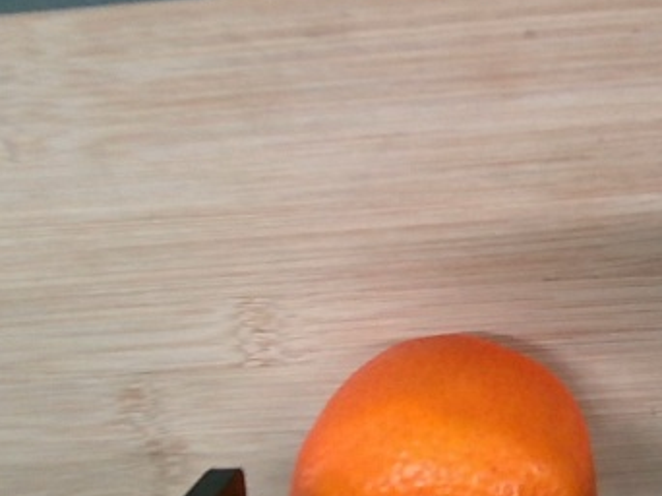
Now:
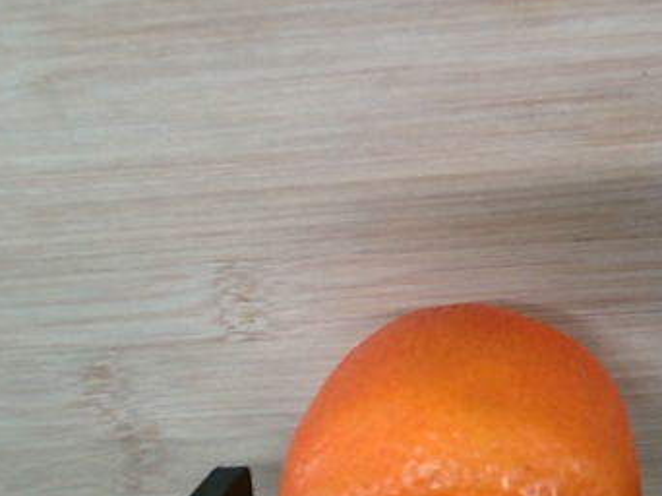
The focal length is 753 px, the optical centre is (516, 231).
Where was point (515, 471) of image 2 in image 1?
[483, 472]
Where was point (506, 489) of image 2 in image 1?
[475, 486]
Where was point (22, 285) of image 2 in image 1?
[69, 318]
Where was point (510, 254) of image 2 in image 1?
[488, 292]
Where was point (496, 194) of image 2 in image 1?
[476, 241]
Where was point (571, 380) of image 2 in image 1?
[536, 399]
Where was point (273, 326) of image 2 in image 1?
[285, 354]
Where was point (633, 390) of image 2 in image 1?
[597, 410]
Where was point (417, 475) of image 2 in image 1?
[402, 475]
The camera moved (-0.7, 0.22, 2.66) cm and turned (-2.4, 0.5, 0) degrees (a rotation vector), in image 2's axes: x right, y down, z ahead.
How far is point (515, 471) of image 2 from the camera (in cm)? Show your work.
In image 1: (483, 472)
Lens distortion: small
With the camera's turn undone = (483, 472) rotated by (2.4, -0.5, 0) degrees = (477, 438)
Shift in x = 477 − 515 = -38 px
Pixels from centre = 477 − 516 = -39 px
Depth = (focal length × move right − pixels from centre × move ahead) / shift = (753 × (-0.7) − (-39) × 2.66) / (-38) = (-527.1 − (-103.74)) / (-38) = -423.36 / (-38) = 11.1 cm
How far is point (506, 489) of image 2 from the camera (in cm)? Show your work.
In image 1: (475, 486)
Lens distortion: small
With the camera's turn undone = (475, 486) rotated by (2.4, -0.5, 0) degrees = (469, 451)
Shift in y = 451 − 489 = -38 px
Pixels from centre = 451 − 231 = 220 px
Depth = (focal length × move down − pixels from centre × move ahead) / shift = (753 × 0.22 − 220 × 2.66) / (-38) = (165.66 − 585.2) / (-38) = -419.54 / (-38) = 11.0 cm
